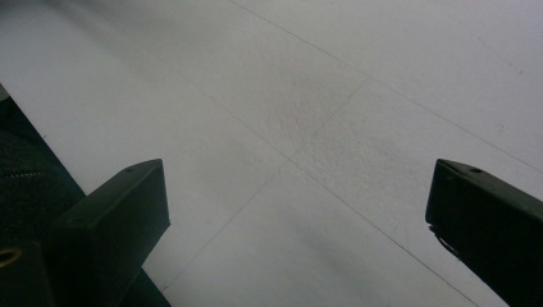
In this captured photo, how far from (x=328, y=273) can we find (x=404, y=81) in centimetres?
14.8

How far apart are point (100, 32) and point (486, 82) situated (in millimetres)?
330

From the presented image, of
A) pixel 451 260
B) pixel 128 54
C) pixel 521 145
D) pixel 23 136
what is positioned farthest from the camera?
pixel 128 54

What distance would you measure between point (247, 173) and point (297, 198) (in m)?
0.04

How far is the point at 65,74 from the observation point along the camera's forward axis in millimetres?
240

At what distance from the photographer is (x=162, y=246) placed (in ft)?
0.55

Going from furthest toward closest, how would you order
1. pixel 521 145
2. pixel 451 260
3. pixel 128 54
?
pixel 128 54 → pixel 521 145 → pixel 451 260

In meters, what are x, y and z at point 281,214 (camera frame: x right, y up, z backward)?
(0.006, -0.037, -0.171)

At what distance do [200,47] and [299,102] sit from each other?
10.5 centimetres

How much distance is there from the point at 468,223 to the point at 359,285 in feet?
0.28

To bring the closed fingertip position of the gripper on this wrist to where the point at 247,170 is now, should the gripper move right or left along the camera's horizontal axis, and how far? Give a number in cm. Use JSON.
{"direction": "left", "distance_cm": 2.4}

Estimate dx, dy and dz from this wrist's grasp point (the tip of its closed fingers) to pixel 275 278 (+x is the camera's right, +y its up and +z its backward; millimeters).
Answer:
(-6, -63, -42)

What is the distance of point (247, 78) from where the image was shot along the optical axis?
0.22 meters

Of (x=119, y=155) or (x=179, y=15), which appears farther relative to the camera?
(x=179, y=15)

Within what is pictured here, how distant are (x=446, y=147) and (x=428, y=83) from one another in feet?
0.18

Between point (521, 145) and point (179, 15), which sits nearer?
point (521, 145)

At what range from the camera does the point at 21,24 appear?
276 mm

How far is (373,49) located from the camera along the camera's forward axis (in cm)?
22.4

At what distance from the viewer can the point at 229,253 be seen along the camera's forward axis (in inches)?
6.40

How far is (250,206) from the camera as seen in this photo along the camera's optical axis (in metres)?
0.17

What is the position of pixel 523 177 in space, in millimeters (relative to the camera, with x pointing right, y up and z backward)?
(153, -15, -168)

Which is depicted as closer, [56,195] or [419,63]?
[56,195]

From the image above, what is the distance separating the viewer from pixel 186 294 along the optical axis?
0.15 meters

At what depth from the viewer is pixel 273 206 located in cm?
17.3

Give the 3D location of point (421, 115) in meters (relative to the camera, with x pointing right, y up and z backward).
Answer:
(0.105, 0.026, -0.193)

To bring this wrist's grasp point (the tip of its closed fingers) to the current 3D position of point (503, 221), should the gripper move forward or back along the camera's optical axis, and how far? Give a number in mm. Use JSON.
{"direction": "back", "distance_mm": 43}

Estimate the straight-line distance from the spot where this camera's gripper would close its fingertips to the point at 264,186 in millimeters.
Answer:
70
